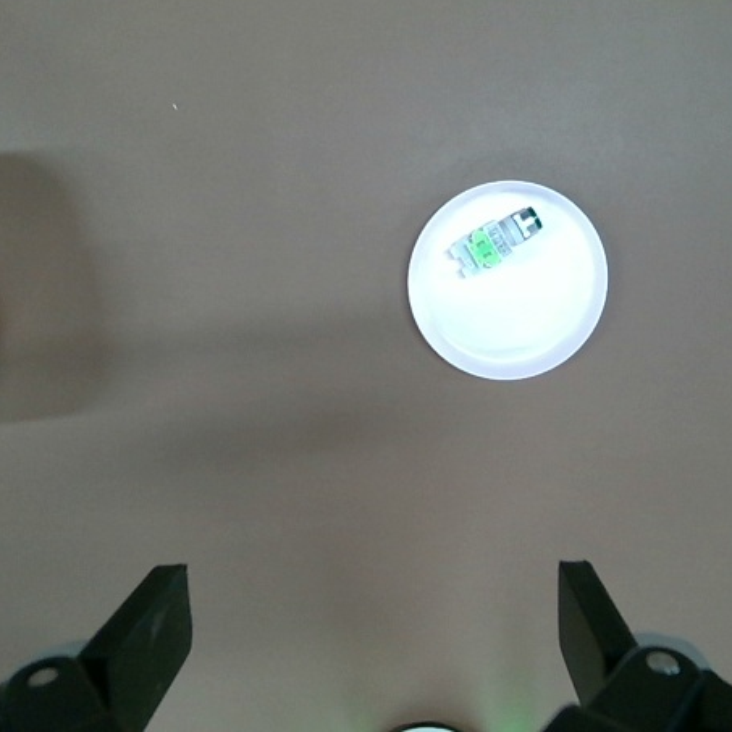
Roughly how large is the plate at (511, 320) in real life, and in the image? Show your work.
Real size: about 18.4 cm
Opposite edges: (408, 280), (606, 280)
Size in the image = 606 - 408 = 198 px
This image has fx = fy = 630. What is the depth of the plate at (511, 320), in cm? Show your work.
Depth = focal length * real size / size in the image = 630 * 18.4 / 198 = 58.5 cm
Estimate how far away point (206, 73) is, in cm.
56.4
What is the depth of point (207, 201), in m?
0.586
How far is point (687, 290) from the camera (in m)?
0.592
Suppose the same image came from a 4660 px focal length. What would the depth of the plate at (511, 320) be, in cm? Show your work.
Depth = focal length * real size / size in the image = 4660 * 18.4 / 198 = 433.1 cm
